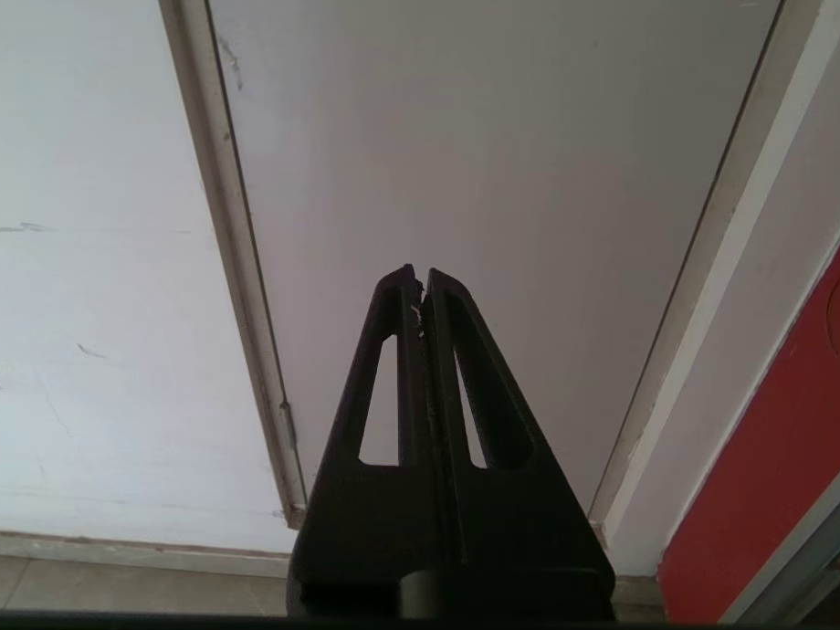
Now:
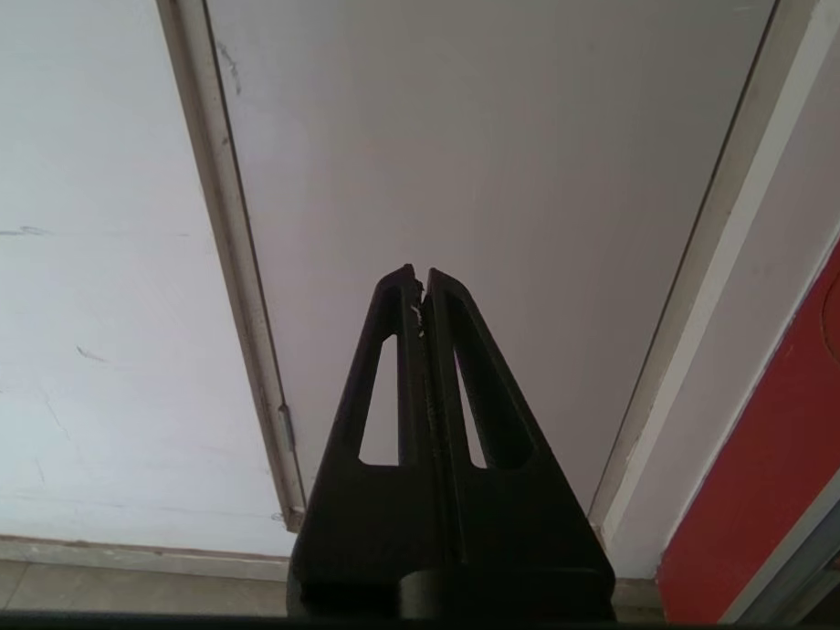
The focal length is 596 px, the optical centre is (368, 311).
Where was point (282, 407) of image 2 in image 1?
[283, 404]
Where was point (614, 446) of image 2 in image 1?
[615, 444]
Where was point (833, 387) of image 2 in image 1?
[836, 386]
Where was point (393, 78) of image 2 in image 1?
[396, 74]
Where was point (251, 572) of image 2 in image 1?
[252, 569]
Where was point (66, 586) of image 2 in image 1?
[67, 582]
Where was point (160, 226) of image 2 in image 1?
[161, 223]
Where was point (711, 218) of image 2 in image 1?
[715, 216]
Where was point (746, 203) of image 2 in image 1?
[750, 201]
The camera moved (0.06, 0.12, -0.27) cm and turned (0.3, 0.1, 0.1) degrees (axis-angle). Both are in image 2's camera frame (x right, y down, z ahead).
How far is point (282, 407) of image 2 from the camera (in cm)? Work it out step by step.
Same point in image 1: (283, 404)
Lens distortion: small
With the camera's turn undone = (283, 404) rotated by (-0.3, -0.1, -0.1) degrees = (282, 407)
Disparity in x = 282 - 282 = 0 px, too small to triangulate
Estimated depth: about 89.5 cm
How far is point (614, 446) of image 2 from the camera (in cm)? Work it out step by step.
Same point in image 1: (615, 444)
Lens distortion: small
With the camera's turn undone = (615, 444) rotated by (-0.3, -0.1, -0.1) degrees = (614, 447)
Disparity in y = 447 - 446 = 1 px, too small to triangulate
Estimated depth: about 88.4 cm
